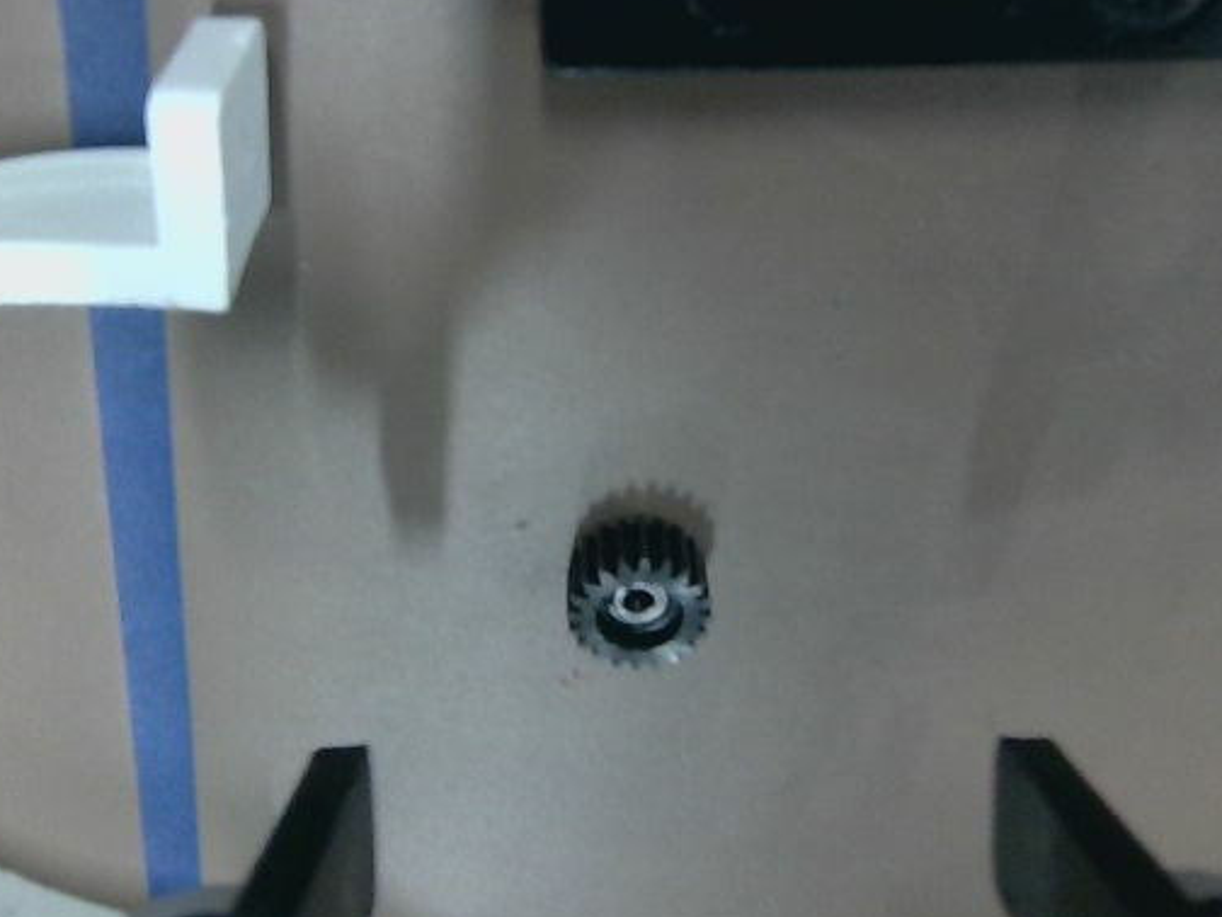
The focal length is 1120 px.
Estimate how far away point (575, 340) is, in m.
0.176
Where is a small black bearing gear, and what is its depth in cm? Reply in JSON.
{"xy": [636, 573], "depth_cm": 18.4}
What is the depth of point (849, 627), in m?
0.203
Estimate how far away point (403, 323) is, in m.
0.174
